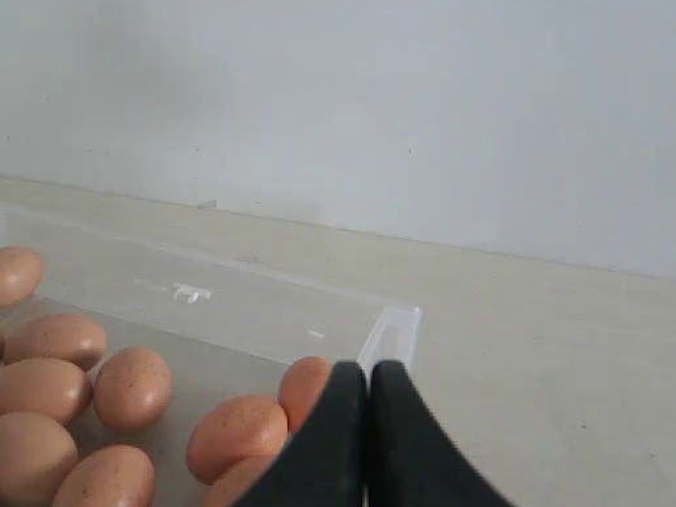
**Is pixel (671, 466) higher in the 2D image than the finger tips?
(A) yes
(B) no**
(B) no

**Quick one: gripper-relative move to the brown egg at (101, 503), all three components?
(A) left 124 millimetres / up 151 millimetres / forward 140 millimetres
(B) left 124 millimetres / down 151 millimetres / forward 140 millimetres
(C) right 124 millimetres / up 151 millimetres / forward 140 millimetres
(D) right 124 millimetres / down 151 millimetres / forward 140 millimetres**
(B) left 124 millimetres / down 151 millimetres / forward 140 millimetres

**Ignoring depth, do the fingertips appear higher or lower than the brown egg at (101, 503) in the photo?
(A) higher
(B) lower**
(A) higher

